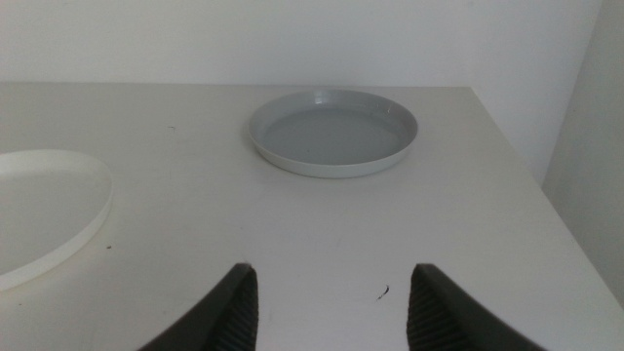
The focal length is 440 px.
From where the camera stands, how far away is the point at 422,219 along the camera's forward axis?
1.217 ft

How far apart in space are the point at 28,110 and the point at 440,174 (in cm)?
51.2

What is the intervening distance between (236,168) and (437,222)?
202 mm

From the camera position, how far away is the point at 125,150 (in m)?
0.48

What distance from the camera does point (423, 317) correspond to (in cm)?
10.4

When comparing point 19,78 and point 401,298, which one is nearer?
point 401,298

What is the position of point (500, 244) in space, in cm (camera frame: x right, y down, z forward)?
(15.2, 5.2, 34.4)

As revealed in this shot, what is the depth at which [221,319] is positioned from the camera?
0.278 feet

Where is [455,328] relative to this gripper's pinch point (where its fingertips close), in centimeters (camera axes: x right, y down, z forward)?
(2.2, -0.3, -3.3)

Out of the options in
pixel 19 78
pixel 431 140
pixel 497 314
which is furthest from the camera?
pixel 19 78

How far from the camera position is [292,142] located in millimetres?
489

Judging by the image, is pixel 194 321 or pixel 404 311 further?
pixel 404 311

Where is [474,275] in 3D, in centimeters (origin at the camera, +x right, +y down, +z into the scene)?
(12.1, 7.0, 31.7)

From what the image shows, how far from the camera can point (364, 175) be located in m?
0.43

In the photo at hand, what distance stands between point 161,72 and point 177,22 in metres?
0.08

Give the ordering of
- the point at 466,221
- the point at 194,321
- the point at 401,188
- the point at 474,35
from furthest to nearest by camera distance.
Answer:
the point at 474,35 > the point at 401,188 > the point at 466,221 > the point at 194,321

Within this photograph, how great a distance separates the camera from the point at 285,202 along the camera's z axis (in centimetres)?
39.6

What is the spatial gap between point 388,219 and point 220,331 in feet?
0.99

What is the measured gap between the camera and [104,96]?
61.0cm

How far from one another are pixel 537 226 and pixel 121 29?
1.816 ft

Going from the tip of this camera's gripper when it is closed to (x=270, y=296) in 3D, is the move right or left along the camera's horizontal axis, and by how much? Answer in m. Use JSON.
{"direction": "left", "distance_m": 0.031}

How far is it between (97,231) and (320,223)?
0.603ft

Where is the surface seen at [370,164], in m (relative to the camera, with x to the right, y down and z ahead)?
(0.062, -0.013, 0.420)

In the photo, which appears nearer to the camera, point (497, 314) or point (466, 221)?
point (497, 314)

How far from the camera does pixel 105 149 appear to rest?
480 mm

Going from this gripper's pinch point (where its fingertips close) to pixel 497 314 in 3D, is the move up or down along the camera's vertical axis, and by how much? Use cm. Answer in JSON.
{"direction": "down", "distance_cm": 5.6}

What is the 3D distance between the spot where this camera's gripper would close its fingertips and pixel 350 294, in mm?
191
